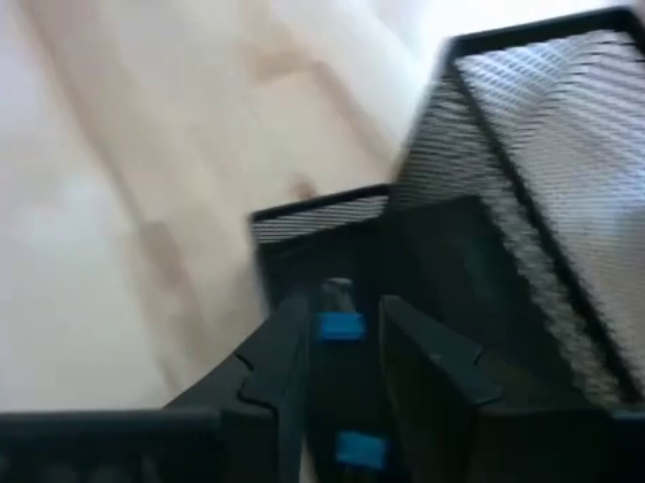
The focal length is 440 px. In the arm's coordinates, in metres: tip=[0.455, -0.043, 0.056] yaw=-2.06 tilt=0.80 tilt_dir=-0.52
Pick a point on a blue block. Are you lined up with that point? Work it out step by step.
Blue block: at (341, 324)
Where the gripper would land, going straight down: (331, 358)
Offset right in the picture ≈ 0.004 m
Offset up in the picture ≈ 0.012 m
Picture right, in the arm's axes = (cos(yaw), sin(yaw)) = (cos(-2.06), sin(-2.06)) = (-0.470, -0.883)
Picture up, in the arm's axes = (-sin(yaw), cos(yaw)) = (0.883, -0.470)
Move = offset right × picture right + offset up × picture up = 0.004 × (-0.470, -0.883) + 0.012 × (0.883, -0.470) = (0.009, -0.009) m
New position = tip + move = (0.455, -0.043) + (0.009, -0.009) = (0.464, -0.052) m
Distance to move = √(0.009² + (-0.009)²) = 0.013 m
Lined up (within 0.02 m)? 0.013 < 0.02, so yes
